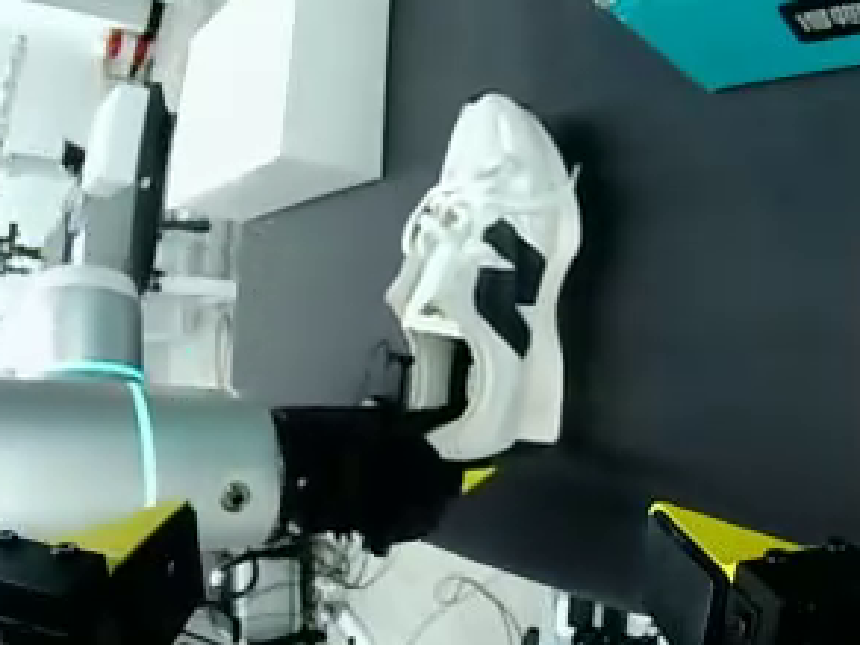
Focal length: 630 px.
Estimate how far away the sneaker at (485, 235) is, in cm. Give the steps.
True span ≈ 27.6 cm
Endpoints: (463, 461), (500, 98)
Apparent span = √((500 − 463)² + (461 − 98)²) = 365 px
Distance from the camera = focal length × true span / apparent span = 630 × 27.6 / 365 = 47.6 cm
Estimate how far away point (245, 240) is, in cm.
100.6
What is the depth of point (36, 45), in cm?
401.5
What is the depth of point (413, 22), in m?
0.714
